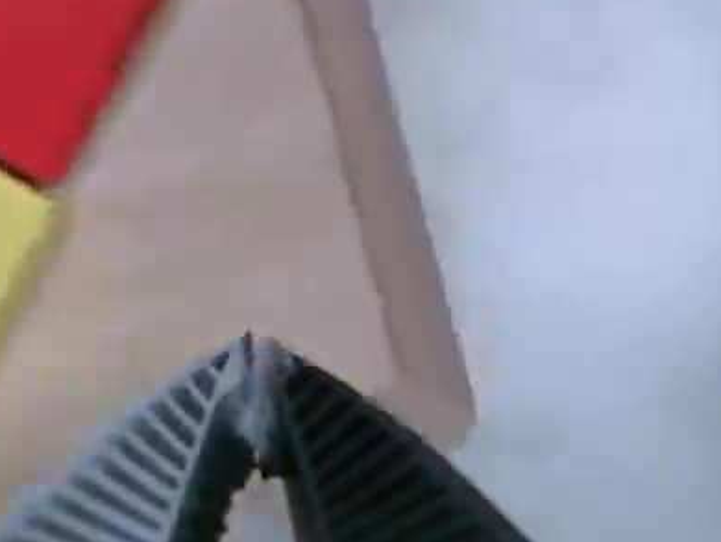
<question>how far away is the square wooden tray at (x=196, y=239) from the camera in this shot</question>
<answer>15.1 cm or so.</answer>
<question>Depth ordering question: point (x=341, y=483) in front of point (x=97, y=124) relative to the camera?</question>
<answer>yes</answer>
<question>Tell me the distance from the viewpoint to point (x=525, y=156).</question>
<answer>About 14.9 cm from the camera.</answer>
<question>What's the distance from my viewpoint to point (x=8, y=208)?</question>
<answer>Estimated at 14.8 cm.</answer>
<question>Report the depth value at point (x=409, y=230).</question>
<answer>Roughly 15.2 cm from the viewpoint.</answer>
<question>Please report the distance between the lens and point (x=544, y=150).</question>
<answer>About 14.9 cm from the camera.</answer>
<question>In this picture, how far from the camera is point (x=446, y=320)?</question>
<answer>Point (x=446, y=320) sits about 15.3 cm away.</answer>
